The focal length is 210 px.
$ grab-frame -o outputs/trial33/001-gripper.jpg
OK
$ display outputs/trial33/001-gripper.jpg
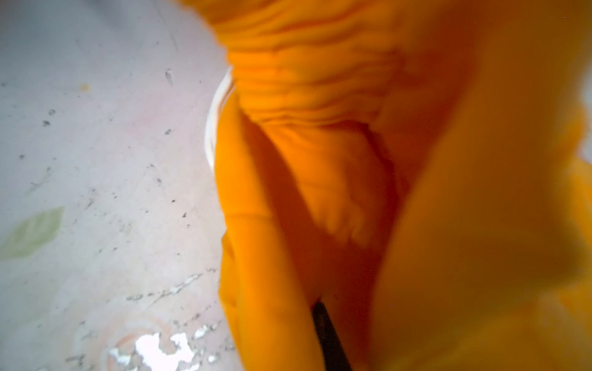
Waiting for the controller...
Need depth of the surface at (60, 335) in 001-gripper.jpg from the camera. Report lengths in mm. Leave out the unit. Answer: 99
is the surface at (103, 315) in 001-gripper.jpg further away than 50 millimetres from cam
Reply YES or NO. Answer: YES
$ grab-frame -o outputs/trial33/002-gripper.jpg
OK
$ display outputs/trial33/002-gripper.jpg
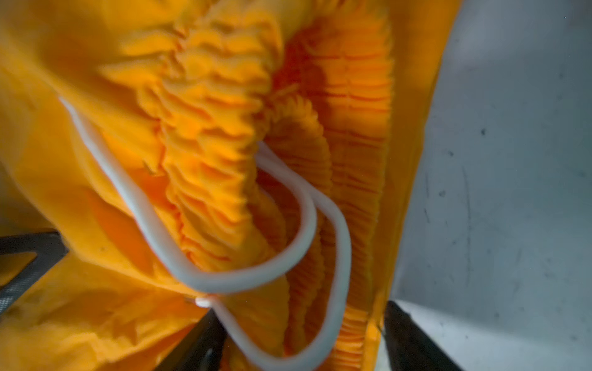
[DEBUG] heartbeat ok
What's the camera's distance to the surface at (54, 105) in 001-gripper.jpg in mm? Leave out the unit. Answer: 118
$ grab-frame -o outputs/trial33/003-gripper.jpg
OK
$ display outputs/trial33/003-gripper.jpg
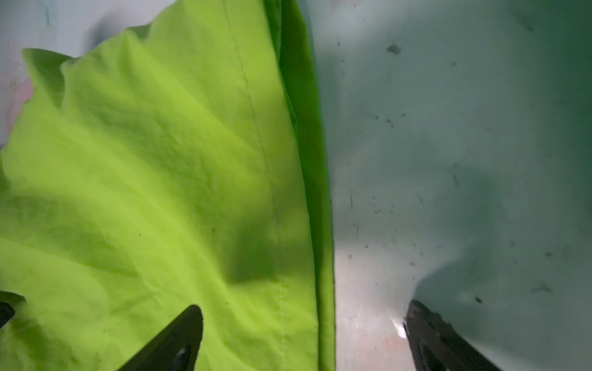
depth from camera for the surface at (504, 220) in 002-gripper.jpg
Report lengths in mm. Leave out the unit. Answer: 88
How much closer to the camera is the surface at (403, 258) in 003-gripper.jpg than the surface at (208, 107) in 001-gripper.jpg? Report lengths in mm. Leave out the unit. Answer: 35
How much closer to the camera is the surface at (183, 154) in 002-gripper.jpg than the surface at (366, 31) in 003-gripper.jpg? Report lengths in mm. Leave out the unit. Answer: 31
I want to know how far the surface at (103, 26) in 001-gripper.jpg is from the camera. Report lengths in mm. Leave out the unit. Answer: 131
